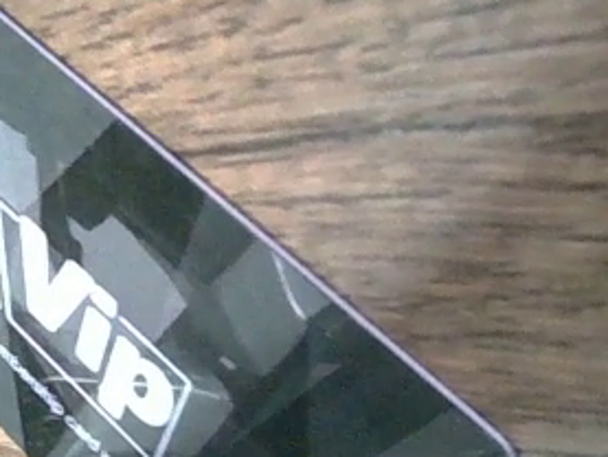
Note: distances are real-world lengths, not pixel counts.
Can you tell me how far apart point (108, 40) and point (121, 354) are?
0.032 m

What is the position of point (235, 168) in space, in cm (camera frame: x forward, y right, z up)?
(7.0, -0.5, 0.5)

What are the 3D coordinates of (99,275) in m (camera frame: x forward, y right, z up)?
(0.086, -0.021, -0.005)

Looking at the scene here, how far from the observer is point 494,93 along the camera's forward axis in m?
0.055

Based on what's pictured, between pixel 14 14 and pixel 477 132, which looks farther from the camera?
pixel 14 14

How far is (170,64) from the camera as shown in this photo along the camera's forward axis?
0.070 meters

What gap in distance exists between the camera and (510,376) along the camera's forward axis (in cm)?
6.1

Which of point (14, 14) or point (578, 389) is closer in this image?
point (578, 389)

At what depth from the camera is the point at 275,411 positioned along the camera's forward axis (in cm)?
7.7

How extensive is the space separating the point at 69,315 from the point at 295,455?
0.101 feet

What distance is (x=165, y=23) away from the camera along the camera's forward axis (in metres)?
0.069

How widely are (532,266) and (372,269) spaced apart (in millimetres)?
13

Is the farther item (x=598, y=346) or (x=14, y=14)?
(x=14, y=14)

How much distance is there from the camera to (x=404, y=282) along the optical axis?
0.063 metres

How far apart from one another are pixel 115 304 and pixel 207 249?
0.65 inches

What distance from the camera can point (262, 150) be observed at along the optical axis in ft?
0.222

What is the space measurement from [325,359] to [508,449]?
1.7cm

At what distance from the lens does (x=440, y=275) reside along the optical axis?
0.201ft

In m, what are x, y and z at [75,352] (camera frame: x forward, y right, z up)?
(0.093, -0.025, -0.014)

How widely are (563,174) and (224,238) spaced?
0.030 meters

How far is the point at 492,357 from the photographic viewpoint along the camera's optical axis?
0.200ft
